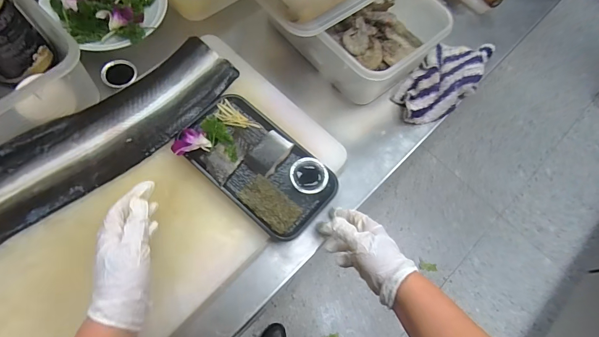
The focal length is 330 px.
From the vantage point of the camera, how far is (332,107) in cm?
60.6

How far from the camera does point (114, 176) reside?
0.496 meters

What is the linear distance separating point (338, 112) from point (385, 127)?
88 millimetres

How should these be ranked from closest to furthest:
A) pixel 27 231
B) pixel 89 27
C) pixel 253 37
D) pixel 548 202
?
pixel 27 231 < pixel 89 27 < pixel 253 37 < pixel 548 202

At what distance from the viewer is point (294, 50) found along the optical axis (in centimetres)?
65.4

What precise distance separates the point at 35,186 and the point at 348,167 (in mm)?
451

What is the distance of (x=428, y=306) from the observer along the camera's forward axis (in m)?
0.353

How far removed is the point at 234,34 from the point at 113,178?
34.8 centimetres

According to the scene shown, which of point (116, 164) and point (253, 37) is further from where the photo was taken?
point (253, 37)

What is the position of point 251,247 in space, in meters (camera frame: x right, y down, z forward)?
(-0.068, 0.113, 0.477)

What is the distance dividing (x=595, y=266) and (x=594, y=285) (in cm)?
24.8

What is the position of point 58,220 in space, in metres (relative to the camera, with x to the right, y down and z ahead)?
(-0.336, 0.073, 0.474)

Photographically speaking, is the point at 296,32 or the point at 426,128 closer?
the point at 296,32

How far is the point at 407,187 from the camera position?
1.442m

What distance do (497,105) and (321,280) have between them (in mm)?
1242

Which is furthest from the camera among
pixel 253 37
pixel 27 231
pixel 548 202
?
pixel 548 202

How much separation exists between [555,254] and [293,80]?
1416 mm

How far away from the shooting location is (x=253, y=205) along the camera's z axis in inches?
18.51

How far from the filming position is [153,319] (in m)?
0.432

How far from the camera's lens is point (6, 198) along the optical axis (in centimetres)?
46.0

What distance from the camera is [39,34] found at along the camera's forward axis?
533 millimetres

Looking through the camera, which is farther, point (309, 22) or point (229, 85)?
point (229, 85)

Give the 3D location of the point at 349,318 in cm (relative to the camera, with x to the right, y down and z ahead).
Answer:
(18.4, 55.0, 120.5)
